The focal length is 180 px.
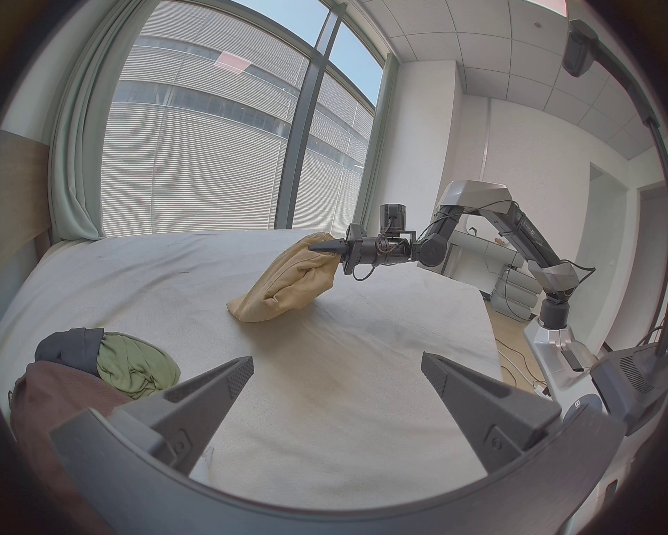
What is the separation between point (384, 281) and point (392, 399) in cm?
52.8

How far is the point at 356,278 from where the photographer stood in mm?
690

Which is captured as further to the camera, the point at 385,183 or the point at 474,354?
the point at 385,183

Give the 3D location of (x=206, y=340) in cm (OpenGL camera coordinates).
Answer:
(-22.9, -13.0, -27.0)

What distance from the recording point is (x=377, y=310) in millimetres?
508

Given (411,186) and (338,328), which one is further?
(411,186)

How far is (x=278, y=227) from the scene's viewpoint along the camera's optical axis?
5.028 feet

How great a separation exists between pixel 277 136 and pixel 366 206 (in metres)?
1.250

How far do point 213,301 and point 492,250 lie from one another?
2.676 metres

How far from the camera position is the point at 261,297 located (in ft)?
0.931

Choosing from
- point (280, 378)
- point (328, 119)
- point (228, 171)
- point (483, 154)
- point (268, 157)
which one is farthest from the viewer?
point (483, 154)

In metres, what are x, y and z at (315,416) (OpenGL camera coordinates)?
(-0.026, -0.203, -0.202)

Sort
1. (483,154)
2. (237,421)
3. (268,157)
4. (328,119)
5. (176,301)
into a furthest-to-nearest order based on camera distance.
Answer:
(483,154)
(328,119)
(268,157)
(176,301)
(237,421)

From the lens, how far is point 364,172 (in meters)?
1.952

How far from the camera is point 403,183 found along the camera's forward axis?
6.214 feet

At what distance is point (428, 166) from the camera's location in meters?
1.714

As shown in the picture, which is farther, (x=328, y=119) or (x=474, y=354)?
(x=328, y=119)

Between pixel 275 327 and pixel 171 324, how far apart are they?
0.700 feet

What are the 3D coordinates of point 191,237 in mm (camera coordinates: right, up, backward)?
(-733, 157, -774)

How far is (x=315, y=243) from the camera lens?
33.7cm

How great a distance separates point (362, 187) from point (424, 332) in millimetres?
1911

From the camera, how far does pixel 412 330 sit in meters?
0.440

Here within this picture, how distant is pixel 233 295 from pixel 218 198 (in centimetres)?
101.7
